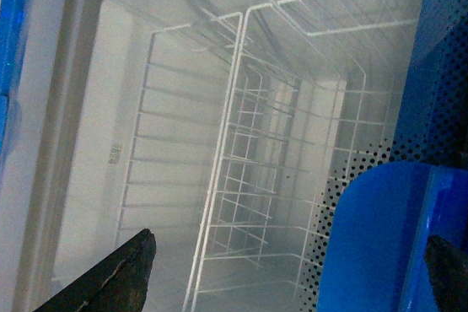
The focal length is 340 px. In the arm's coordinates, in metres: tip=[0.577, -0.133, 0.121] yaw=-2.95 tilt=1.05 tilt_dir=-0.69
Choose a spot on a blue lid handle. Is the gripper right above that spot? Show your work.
Blue lid handle: pixel (384, 260)
Spot straight below the gripper: (342, 244)
Gap right in the image ≈ 0.015 m
Gap up in the image ≈ -0.005 m
Image right, in the arm's axes = (cos(yaw), sin(yaw)) = (cos(-2.95), sin(-2.95)) = (-0.982, -0.190)
Image up, in the arm's axes = (-sin(yaw), cos(yaw)) = (0.190, -0.982)
Move = gap right × image right + gap up × image up = 0.015 × (-0.982, -0.190) + (-0.005) × (0.190, -0.982) = (-0.016, 0.002) m
Goal = tip + move = (0.577, -0.133) + (-0.016, 0.002) = (0.561, -0.131) m
Distance to move = √((-0.016)² + 0.002²) = 0.016 m
Lined up (within 0.02 m)? 0.016 < 0.02, so yes
